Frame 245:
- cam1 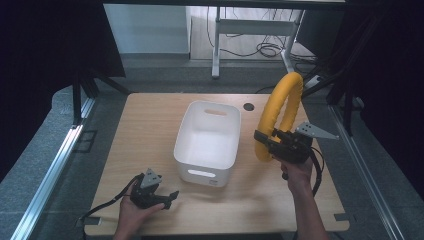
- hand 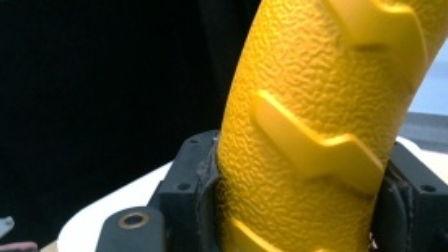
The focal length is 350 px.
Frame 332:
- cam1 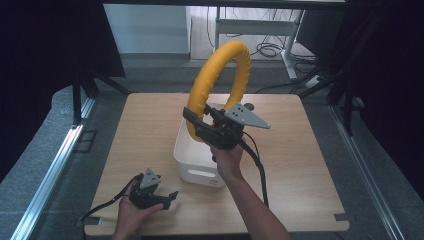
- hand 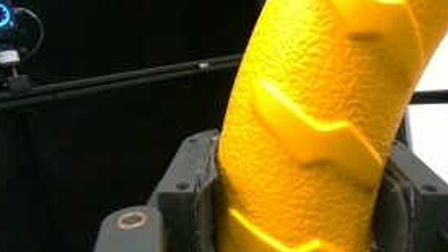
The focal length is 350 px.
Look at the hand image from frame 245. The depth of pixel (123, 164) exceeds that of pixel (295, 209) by 1366 mm.
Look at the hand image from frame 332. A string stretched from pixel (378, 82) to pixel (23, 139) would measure 1126 mm.
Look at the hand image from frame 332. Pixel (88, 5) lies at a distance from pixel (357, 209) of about 1137 mm.
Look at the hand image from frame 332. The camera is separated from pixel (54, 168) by 1077 mm.
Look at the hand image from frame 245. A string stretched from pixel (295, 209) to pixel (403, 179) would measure 26 mm.
